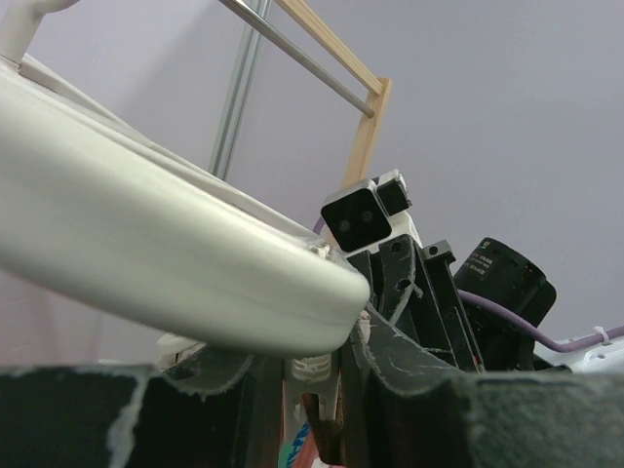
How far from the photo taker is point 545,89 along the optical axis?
0.70m

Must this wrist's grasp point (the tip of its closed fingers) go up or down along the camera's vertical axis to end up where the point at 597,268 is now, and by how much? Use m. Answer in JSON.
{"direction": "down", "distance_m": 0.039}

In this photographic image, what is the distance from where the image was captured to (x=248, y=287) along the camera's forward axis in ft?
0.26

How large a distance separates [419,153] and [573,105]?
260 mm

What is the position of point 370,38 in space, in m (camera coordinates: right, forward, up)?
(0.105, 0.758, 0.353)

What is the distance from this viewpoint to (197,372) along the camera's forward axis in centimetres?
7.2

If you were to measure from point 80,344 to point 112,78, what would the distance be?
14.51 inches

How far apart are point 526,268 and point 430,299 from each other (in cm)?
10.9

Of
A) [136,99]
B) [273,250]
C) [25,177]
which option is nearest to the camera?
[25,177]

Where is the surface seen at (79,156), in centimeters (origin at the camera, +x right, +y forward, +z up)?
(-3.6, 6.5, 1.2)

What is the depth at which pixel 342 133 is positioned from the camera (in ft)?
2.54

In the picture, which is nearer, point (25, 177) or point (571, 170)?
point (25, 177)

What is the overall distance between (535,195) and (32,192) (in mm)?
775

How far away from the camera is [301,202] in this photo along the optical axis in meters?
0.80

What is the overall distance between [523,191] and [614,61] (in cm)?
24.9

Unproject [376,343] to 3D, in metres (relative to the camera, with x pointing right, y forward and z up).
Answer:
(0.014, 0.090, -0.024)

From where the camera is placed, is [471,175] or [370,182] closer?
[370,182]

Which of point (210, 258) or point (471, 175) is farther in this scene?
point (471, 175)

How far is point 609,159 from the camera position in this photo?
2.233ft

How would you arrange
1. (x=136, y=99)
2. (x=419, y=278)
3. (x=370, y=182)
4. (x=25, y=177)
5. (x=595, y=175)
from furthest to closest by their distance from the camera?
(x=595, y=175) → (x=136, y=99) → (x=370, y=182) → (x=419, y=278) → (x=25, y=177)

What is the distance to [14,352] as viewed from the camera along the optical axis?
49.6 centimetres

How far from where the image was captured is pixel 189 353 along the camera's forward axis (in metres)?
0.09

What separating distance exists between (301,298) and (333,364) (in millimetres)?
38

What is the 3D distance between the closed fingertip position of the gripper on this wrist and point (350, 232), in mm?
160

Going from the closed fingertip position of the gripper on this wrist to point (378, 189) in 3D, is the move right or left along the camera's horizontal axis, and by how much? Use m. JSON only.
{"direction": "right", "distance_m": 0.048}

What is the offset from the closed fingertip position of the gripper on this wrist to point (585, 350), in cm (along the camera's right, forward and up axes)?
(22.9, 19.7, -7.8)

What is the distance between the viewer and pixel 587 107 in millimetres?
685
